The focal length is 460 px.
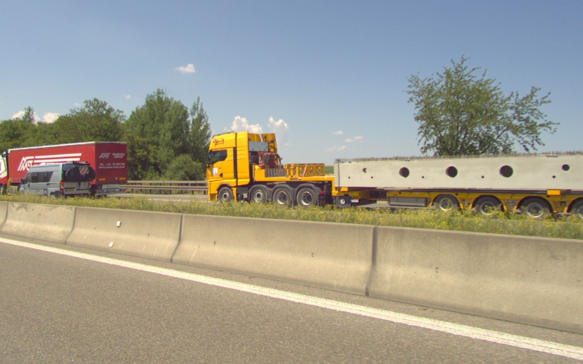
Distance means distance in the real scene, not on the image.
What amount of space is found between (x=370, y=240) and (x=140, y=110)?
2910 inches

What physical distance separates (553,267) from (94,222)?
7.94 metres

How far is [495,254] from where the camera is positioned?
5.07 metres

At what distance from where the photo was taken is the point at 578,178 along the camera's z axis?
15.0m

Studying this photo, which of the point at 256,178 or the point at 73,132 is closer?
the point at 256,178

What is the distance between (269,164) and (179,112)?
45.5 m

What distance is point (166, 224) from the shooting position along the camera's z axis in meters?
7.92

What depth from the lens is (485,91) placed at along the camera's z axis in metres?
32.3

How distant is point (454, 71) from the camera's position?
3211 cm

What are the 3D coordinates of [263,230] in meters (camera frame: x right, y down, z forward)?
(-0.43, 0.69, 6.70)

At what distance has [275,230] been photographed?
6635 mm

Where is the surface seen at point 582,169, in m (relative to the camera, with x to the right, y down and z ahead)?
(8.61, -0.39, 14.88)

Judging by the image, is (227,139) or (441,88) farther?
(441,88)

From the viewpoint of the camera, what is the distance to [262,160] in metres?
22.6

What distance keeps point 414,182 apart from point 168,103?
54.3 metres

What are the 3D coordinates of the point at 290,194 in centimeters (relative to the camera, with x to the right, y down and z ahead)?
(-10, 54, 2105)

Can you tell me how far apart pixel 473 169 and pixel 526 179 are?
1557 millimetres

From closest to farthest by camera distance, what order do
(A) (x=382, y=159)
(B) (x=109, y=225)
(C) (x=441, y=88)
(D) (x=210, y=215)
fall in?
(D) (x=210, y=215) < (B) (x=109, y=225) < (A) (x=382, y=159) < (C) (x=441, y=88)

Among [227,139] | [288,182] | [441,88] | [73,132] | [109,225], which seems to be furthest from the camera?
[73,132]

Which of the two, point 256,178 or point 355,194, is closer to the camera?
point 355,194

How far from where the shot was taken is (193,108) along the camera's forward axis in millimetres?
67133

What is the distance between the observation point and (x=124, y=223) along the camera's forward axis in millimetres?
8553

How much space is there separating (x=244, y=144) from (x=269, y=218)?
15302 millimetres
